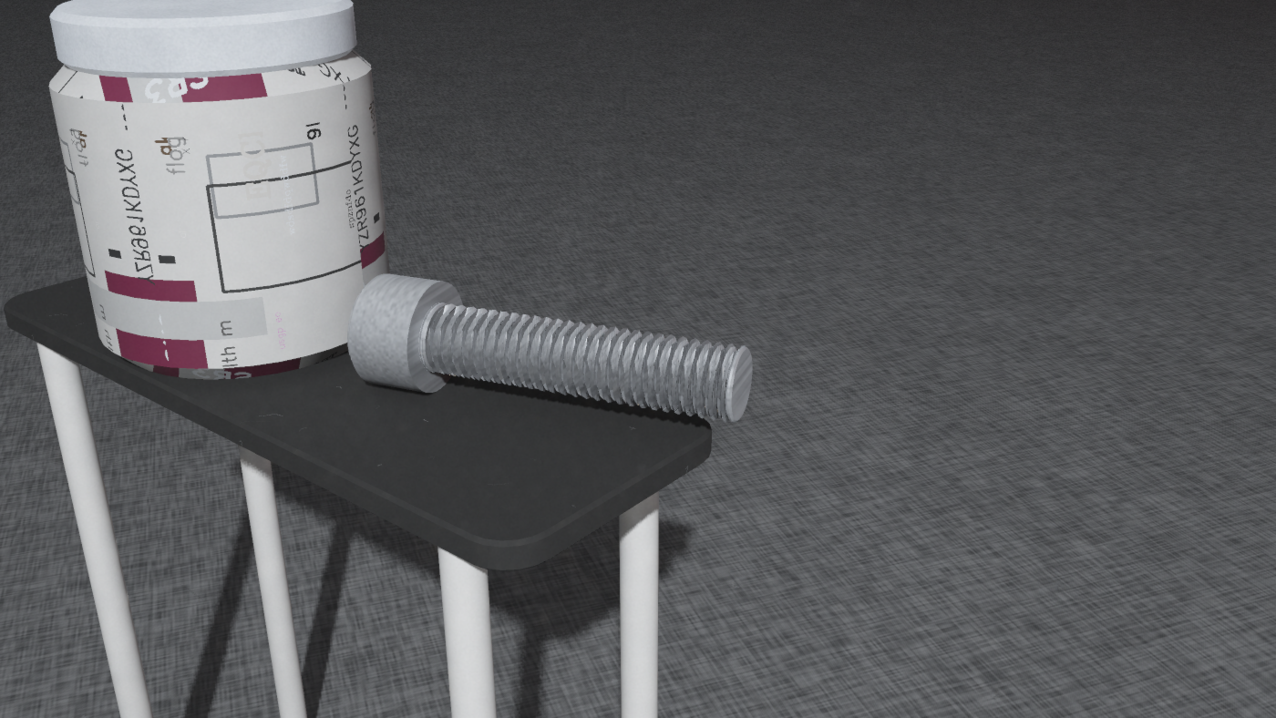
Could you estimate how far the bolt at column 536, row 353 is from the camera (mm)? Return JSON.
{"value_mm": 304}
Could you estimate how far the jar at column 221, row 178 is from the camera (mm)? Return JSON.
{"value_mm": 307}
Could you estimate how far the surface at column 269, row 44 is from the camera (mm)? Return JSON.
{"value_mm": 304}
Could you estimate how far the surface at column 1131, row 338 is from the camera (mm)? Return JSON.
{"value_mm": 955}
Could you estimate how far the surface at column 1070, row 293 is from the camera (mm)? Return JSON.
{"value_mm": 1051}
